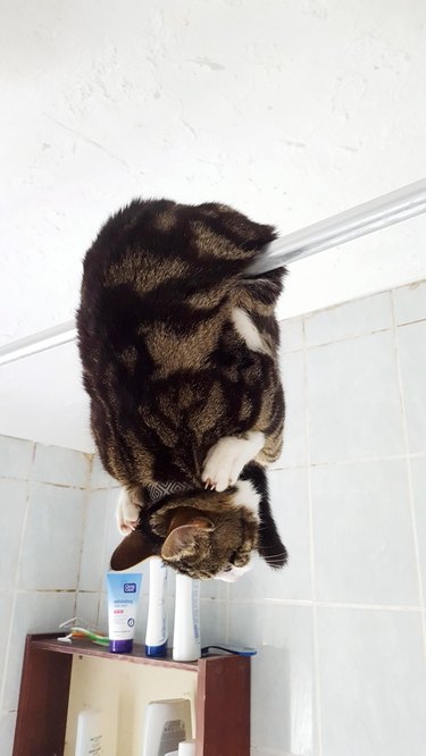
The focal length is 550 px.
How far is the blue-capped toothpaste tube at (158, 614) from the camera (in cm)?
122.9
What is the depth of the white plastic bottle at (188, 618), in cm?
113.9
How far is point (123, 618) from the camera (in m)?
1.32
